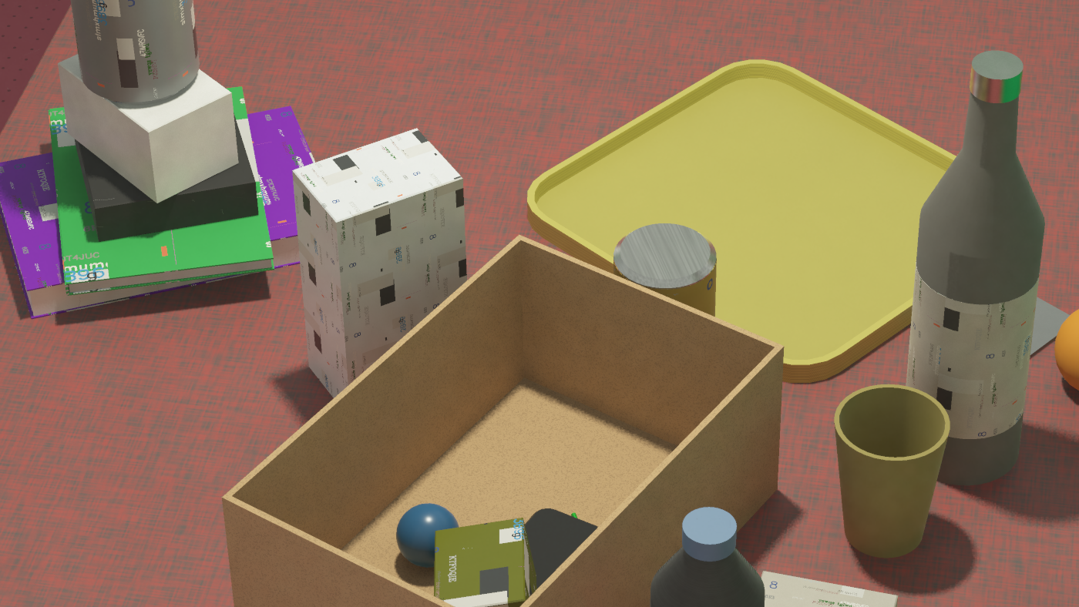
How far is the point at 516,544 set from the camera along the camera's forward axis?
1.802m

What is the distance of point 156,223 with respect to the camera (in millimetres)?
2081

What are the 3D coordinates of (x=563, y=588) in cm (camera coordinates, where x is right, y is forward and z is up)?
(1.3, 170.9, -16.2)

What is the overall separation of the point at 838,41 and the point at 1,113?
1603mm

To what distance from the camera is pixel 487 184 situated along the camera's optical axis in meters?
2.184

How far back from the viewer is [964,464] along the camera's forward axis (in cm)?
191.6

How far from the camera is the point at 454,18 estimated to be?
7.713 feet

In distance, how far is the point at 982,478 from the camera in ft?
6.317

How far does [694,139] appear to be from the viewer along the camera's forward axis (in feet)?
7.273

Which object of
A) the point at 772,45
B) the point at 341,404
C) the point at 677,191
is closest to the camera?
the point at 341,404

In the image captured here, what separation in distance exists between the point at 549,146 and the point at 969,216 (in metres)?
0.487

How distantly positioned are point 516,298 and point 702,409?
144mm

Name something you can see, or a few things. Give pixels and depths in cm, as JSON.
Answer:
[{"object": "bottle", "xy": [979, 283], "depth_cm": 182.2}, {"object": "cup", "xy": [889, 465], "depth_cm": 181.5}]

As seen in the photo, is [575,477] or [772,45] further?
[772,45]

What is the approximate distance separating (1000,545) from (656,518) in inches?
9.57

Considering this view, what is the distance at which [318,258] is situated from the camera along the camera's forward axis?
1.934 metres

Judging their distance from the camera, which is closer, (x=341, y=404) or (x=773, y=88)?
(x=341, y=404)

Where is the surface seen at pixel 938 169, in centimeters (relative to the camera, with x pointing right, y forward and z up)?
(29.0, 218.4, 9.8)
